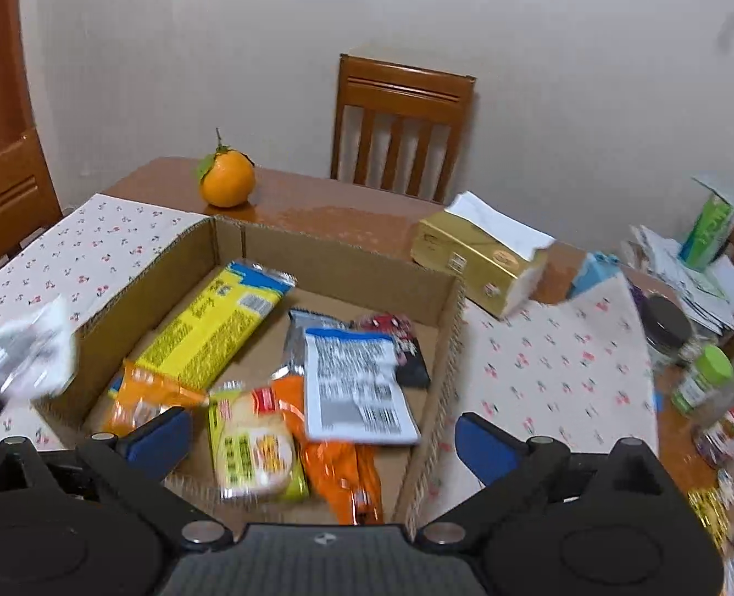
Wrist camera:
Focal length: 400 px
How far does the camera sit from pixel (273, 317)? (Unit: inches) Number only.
14.4
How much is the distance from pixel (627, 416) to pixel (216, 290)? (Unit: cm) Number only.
40.5
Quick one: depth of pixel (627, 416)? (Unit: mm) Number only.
324
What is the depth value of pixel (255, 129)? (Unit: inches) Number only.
49.8
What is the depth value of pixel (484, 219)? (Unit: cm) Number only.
46.5
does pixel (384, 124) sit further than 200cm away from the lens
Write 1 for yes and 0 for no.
0
